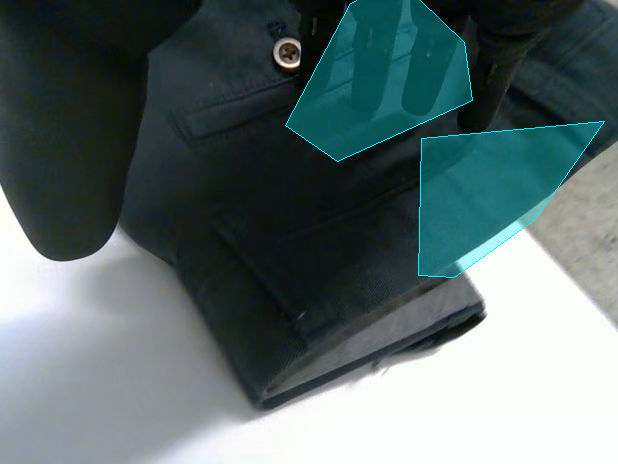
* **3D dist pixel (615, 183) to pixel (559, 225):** 3.6 in
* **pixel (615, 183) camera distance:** 21.1 in
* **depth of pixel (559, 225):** 23.0 in
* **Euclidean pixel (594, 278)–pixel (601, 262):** 1.0 in
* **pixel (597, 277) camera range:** 21.7 in
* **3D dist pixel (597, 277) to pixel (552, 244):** 2.9 in
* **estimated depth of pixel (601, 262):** 21.6 in
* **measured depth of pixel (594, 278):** 21.8 in
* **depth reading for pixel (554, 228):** 23.1 in
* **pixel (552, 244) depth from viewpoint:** 23.2 in
